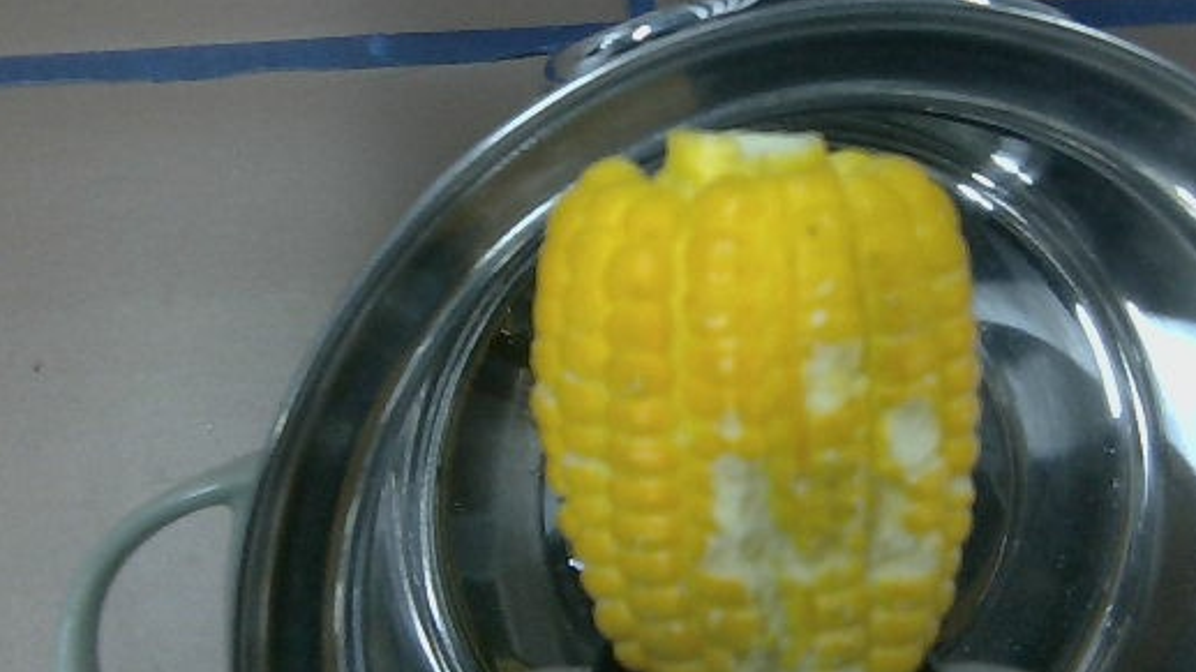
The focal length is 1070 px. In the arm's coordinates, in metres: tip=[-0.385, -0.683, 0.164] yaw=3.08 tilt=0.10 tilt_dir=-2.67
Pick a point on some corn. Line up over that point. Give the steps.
Corn: at (753, 402)
Where the gripper would land: (746, 622)
Error right in the picture ≈ -0.005 m
Error up in the picture ≈ 0.042 m
Picture right, in the arm's axes = (cos(yaw), sin(yaw)) = (cos(3.08), sin(3.08)) = (-0.998, 0.062)
Picture up, in the arm's axes = (-sin(yaw), cos(yaw)) = (-0.062, -0.998)
Move = error right × picture right + error up × picture up = -0.005 × (-0.998, 0.062) + 0.042 × (-0.062, -0.998) = (0.002, -0.042) m
Target = tip + move = (-0.385, -0.683) + (0.002, -0.042) = (-0.383, -0.725) m
Distance to move = √(0.002² + (-0.042)²) = 0.042 m
Already lined up (within 0.02 m)? 0.042 ≥ 0.02, so no
